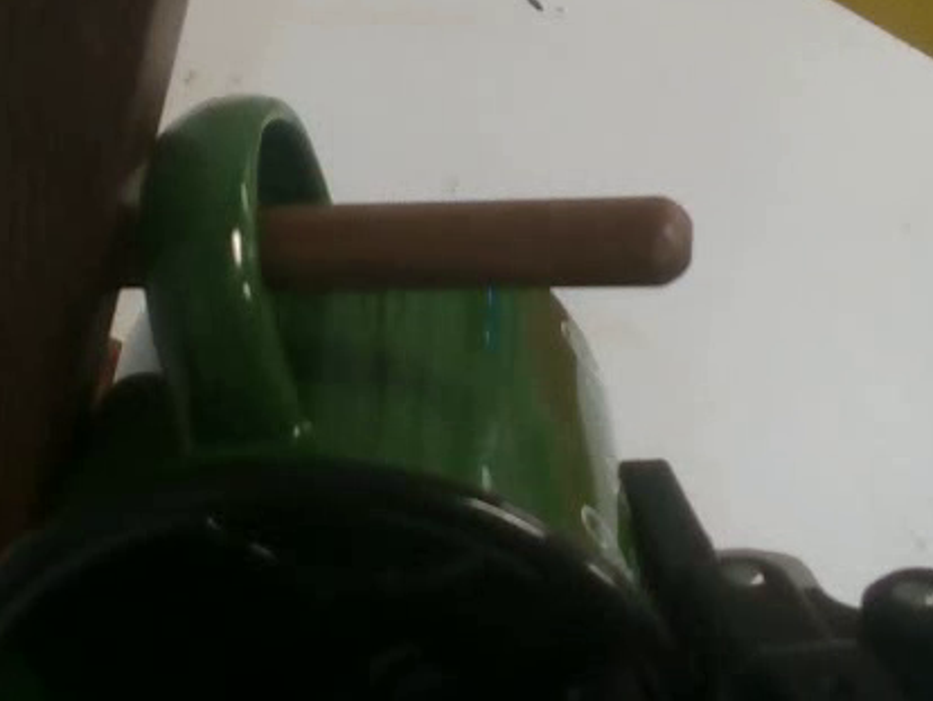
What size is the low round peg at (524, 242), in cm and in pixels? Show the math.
Real size ≈ 4.5 cm
Opposite edges: (262, 245), (693, 241)
Apparent size = √((693 - 262)² + (245 - 241)²) = 431 px
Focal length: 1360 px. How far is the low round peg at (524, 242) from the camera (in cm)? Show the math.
Depth = focal length · real size / apparent size = 1360 · 4.5 / 431 = 14.2 cm
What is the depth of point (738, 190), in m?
0.421
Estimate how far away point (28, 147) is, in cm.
13.3
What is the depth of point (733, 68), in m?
0.459
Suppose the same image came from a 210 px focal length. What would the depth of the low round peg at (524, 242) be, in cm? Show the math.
Depth = focal length · real size / apparent size = 210 · 4.5 / 431 = 2.2 cm
